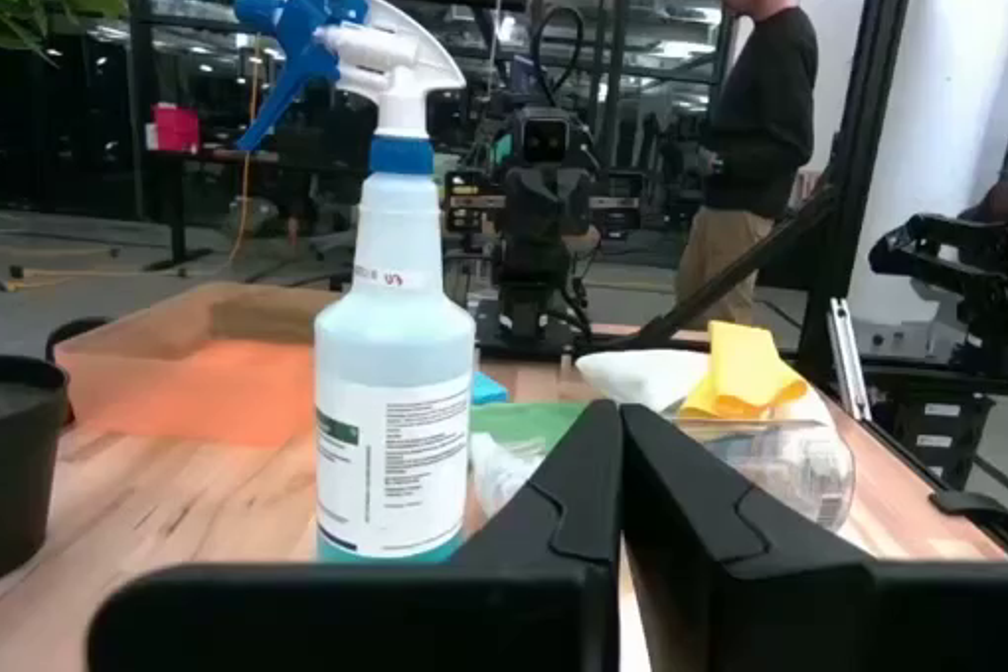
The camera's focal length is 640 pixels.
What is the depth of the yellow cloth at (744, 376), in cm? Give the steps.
Actual size ≈ 9.1 cm
Endpoints: (709, 370), (807, 388)
Apparent size = sqrt((807 - 709)^2 + (388 - 370)^2) = 100 px
Distance from the camera = focal length * actual size / apparent size = 640 * 9.1 / 100 = 58.2 cm
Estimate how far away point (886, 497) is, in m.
0.527
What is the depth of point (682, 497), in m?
0.071
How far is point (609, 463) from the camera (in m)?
0.079
